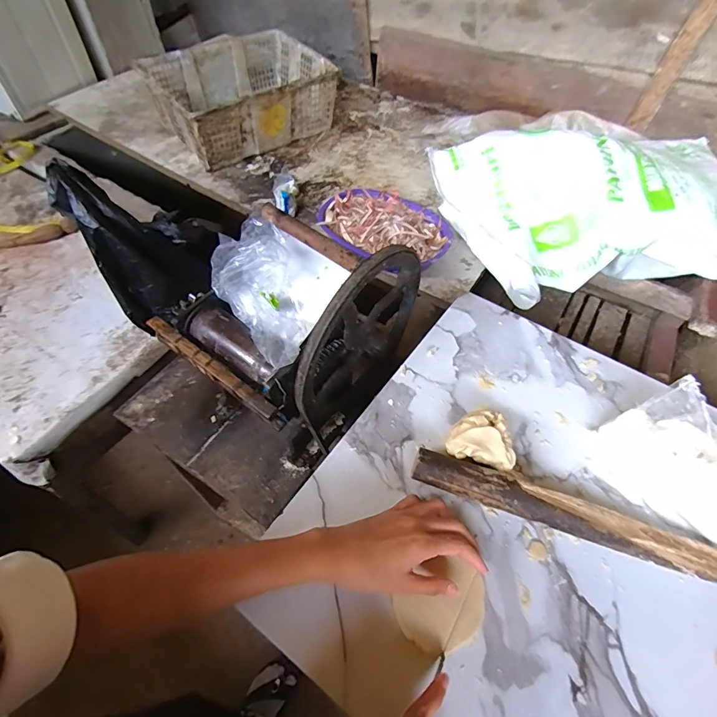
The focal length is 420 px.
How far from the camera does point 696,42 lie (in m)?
1.032

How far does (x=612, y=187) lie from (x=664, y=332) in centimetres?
40.3

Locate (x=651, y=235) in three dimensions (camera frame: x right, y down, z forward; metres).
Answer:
(0.596, -0.249, 0.846)

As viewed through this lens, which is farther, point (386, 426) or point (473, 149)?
point (473, 149)

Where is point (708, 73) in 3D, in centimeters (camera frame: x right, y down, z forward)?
(90.1, -73.2, 107.0)

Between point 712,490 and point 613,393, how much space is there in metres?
0.149

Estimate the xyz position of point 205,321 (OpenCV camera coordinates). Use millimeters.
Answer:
(-206, -50, 560)

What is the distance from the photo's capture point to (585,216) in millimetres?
864

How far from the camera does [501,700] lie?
1.126ft

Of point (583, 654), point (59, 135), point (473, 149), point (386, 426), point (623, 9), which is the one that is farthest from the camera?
point (59, 135)

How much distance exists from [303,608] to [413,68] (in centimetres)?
158.3

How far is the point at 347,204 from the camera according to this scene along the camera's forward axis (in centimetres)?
95.1

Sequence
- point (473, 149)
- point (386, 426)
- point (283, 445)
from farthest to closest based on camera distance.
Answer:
point (473, 149) > point (283, 445) > point (386, 426)

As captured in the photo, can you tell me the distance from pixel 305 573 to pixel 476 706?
17.6 centimetres

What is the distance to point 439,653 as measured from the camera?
0.358 meters

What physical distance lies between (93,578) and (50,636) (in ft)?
0.164

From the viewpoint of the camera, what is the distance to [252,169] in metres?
1.163

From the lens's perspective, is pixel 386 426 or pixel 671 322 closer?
pixel 386 426

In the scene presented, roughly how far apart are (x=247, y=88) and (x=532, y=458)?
1.463 metres

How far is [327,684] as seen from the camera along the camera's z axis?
34.8 centimetres

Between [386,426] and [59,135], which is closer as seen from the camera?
[386,426]

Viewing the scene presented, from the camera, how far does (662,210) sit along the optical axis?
0.820 m

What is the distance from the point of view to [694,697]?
0.346 metres
